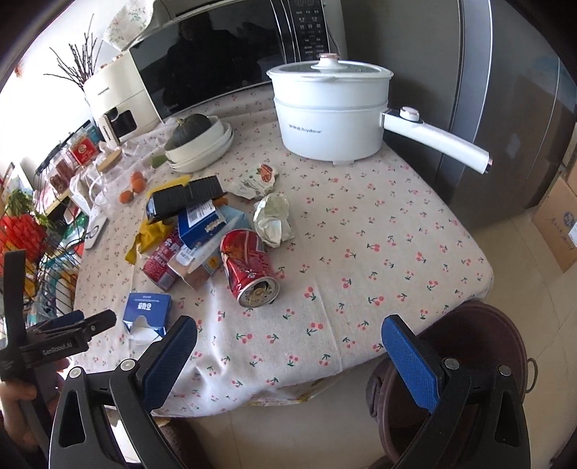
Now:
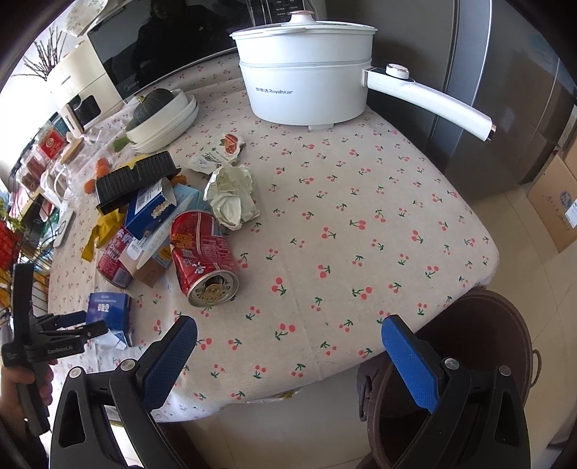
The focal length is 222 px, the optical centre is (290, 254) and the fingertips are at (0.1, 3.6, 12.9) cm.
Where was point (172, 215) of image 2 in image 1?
[221, 230]
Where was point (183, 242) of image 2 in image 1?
[235, 254]
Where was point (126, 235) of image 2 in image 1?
[174, 245]
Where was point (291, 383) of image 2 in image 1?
[319, 371]
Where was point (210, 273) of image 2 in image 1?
[259, 279]
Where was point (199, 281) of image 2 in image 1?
[250, 285]
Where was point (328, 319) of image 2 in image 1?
[349, 320]
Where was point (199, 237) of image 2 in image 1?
[247, 251]
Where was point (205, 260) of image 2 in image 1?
[254, 269]
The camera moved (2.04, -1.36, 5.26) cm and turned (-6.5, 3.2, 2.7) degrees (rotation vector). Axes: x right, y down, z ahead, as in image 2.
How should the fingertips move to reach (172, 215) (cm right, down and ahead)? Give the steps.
In image 1: (221, 230)
Lens distortion: too large to triangulate
Depth ≈ 20.8 cm
Right of the camera ≈ -12.4 cm
Down from the camera ≈ -4.1 cm
Offset = (right, down, depth) − fingertips = (-12.4, -4.1, 20.8) − (0.1, 3.6, 12.9) = (-12.5, -7.7, 7.9) cm
Would closing now pinch that exact spot? no
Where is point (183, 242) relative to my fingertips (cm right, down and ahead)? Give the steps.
In image 1: (235, 254)
Lens distortion: too large to triangulate
Depth ≈ 17.5 cm
Right of the camera ≈ -9.1 cm
Down from the camera ≈ -1.0 cm
Offset = (right, down, depth) − fingertips = (-9.1, -1.0, 17.5) − (0.1, 3.6, 12.9) = (-9.2, -4.6, 4.6) cm
Would closing now pinch that exact spot? no
